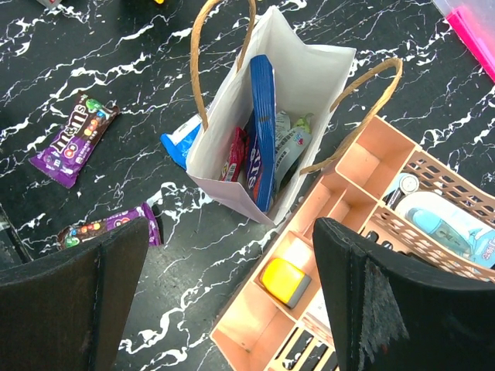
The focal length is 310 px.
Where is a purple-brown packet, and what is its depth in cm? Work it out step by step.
Location: (63, 160)
Edges: (49, 175), (98, 102)
Apparent size = sqrt((98 - 49)^2 + (175 - 102)^2) = 88 px
True size ≈ 11.8 cm
Depth = focal length * true size / apparent size = 310 * 11.8 / 88 = 41.6 cm
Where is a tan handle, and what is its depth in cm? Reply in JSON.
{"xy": [195, 63], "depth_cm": 16.3}
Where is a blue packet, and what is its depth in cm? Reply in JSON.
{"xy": [264, 117], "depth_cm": 25.7}
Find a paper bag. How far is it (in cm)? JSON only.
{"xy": [312, 73], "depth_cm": 27.2}
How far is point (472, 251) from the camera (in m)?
0.394
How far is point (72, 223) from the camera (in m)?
0.412
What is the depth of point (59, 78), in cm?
43.5
